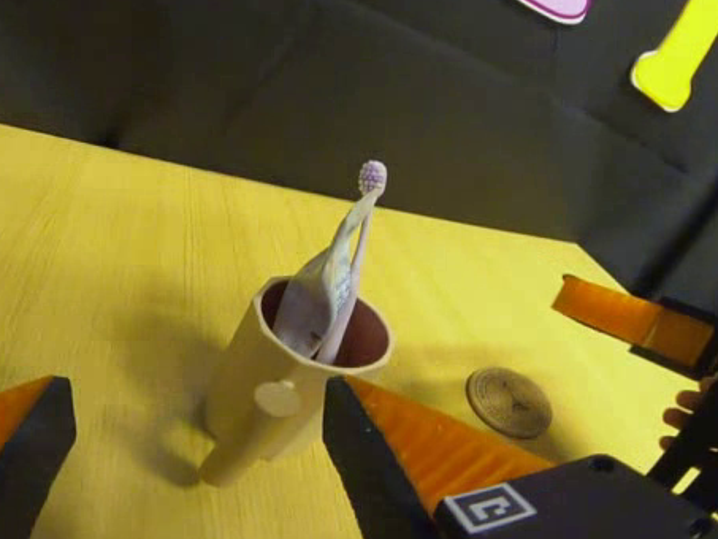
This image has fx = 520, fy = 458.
Input: distance from the spot at column 286, row 198 to the toothpaste @ column 316, row 298? (in mm) Leave out the unit.
Output: 334
Input: distance from the dark round disc @ column 509, row 401 to the spot at column 306, row 83? (in mm) Leave out the unit.
Output: 385
Input: distance from the spot at column 530, row 436 to the spot at column 175, row 172? (in mm) Leave out the unit.
Output: 453
Input: distance from the spot at column 336, row 200 to the spot at column 425, row 141? (in mm) Leave out the unit.
Output: 132
Input: What's the distance from my viewpoint to the spot at column 425, row 141? (in mm) Leave out the unit.
Output: 568
